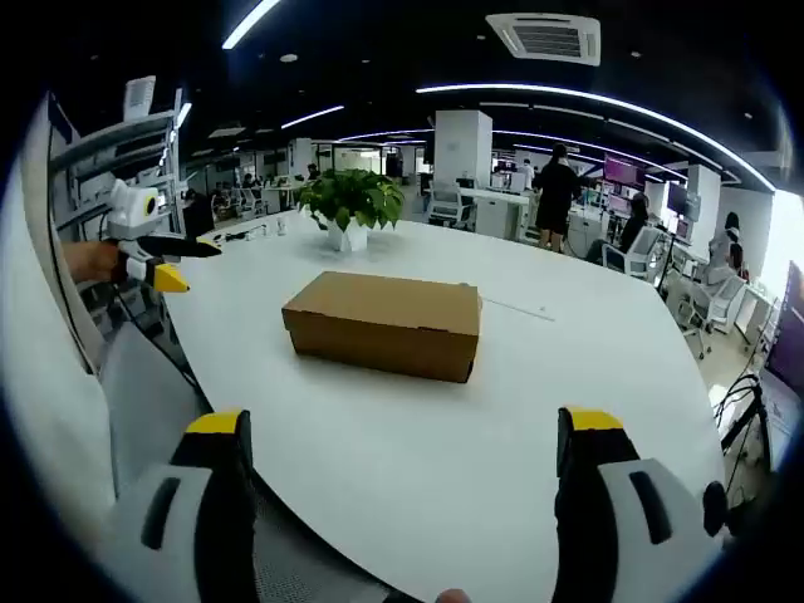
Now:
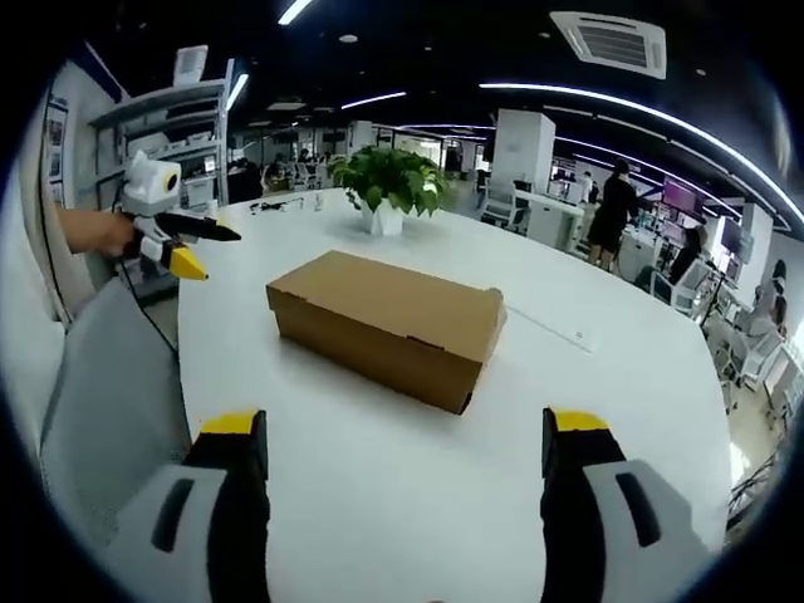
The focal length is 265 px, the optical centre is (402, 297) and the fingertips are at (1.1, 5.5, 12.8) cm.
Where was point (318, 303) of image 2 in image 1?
[334, 315]
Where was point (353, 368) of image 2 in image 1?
[367, 365]
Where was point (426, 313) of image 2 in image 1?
[423, 308]
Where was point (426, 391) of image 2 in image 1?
[432, 369]
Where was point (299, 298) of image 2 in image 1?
[316, 314]
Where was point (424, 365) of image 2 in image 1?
[429, 348]
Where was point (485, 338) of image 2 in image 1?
[475, 319]
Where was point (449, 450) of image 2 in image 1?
[458, 414]
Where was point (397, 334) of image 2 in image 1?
[409, 327]
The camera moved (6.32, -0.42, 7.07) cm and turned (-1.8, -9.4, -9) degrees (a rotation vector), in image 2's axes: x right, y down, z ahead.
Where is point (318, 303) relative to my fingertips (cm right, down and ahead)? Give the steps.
In image 1: (334, 315)
Lens distortion: small
Corrected for the turn = (334, 315) rotated by (1.8, 9.4, 9) degrees = (377, 299)
Shift in x = 377 - 318 = 59 px
Pixels from centre = 377 - 402 = -25 px
Depth = (focal length × move right - pixels from centre × move ahead) / shift = (265 × 6.32 - (-25) × 7.07) / 59 = (1674.8 - (-176.75)) / 59 = 1851.55 / 59 = 31.4 cm
Right of the camera ≈ -10.4 cm
Down from the camera ≈ 0.8 cm
Offset = (right, down, depth) - fingertips = (-10.4, 0.8, 31.4) - (1.1, 5.5, 12.8) = (-11.5, -4.7, 18.6) cm
If I closed now, would that point be between the fingertips? no
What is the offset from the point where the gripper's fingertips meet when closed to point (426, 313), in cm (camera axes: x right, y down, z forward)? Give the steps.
In image 1: (423, 308)
Lens distortion: small
Corrected for the turn = (423, 308) rotated by (1.8, 9.4, 9) degrees = (466, 307)
Shift in x = 466 - 426 = 40 px
Pixels from centre = 466 - 402 = 64 px
Depth = (focal length × move right - pixels from centre × move ahead) / shift = (265 × 6.32 - 64 × 7.07) / 40 = (1674.8 - 452.48) / 40 = 1222.32 / 40 = 30.6 cm
Right of the camera = (x - centre x) × depth / focal length = (426 - 402) × 30.6 / 265 = 2.8 cm
Down from the camera = (y - centre y) × depth / focal length = (313 - 297) × 30.6 / 265 = 1.8 cm
Offset = (right, down, depth) - fingertips = (2.8, 1.8, 30.6) - (1.1, 5.5, 12.8) = (1.7, -3.7, 17.8) cm
If I closed now, would that point be between the fingertips? no
